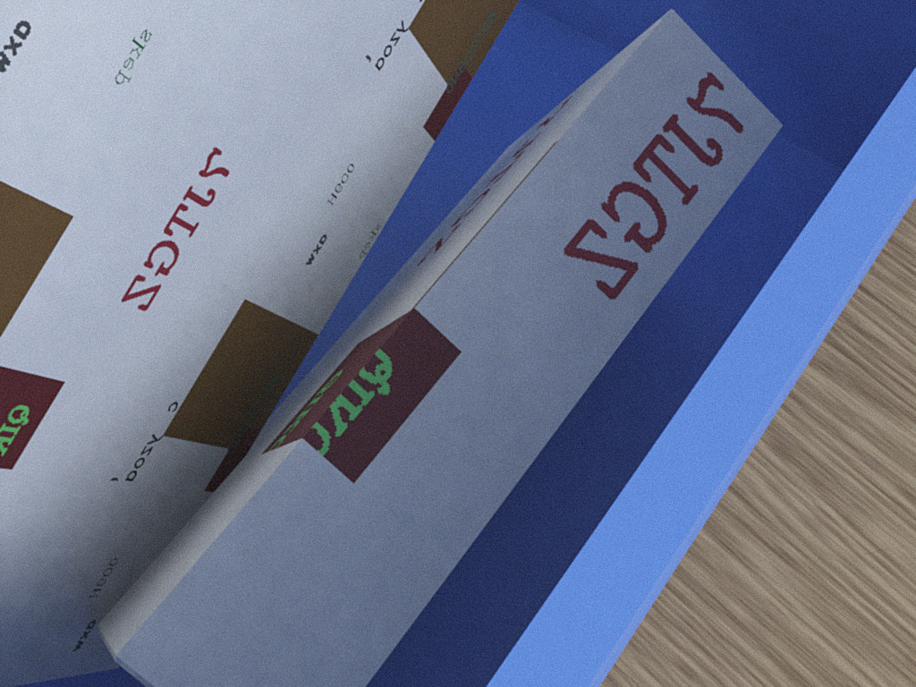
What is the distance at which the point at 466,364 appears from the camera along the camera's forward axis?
0.647 feet

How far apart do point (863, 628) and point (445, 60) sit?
173mm

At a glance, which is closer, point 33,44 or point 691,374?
point 33,44

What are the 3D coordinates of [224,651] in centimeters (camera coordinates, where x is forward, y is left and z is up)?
(17.3, 3.8, -5.1)

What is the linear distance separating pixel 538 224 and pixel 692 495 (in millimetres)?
113

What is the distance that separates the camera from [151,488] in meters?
0.216

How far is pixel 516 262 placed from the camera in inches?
8.06

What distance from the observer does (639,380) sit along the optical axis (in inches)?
11.53

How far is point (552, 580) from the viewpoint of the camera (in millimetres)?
267

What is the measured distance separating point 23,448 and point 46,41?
0.232 ft

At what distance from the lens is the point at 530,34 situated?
35.3cm

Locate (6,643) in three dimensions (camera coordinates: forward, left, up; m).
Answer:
(0.200, 0.086, -0.057)

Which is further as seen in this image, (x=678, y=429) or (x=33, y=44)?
(x=33, y=44)

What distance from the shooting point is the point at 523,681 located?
0.094 meters

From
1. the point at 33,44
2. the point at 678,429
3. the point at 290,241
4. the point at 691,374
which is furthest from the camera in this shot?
the point at 691,374

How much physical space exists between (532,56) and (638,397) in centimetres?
12.7

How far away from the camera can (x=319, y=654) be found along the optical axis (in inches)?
7.01

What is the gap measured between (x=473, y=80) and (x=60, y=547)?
0.681ft

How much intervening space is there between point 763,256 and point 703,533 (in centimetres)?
8.8

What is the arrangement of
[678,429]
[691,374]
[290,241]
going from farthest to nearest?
1. [691,374]
2. [290,241]
3. [678,429]

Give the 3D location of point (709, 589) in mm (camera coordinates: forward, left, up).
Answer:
(268, -64, -63)

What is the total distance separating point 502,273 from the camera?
203mm
